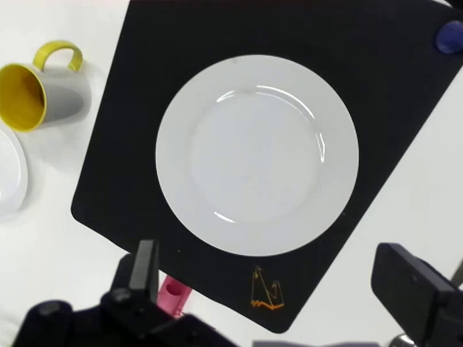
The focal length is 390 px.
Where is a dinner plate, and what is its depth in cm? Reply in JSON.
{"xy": [256, 155], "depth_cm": 48.1}
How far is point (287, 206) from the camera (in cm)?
48.5
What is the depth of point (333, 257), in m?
0.49
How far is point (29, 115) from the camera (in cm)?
52.2
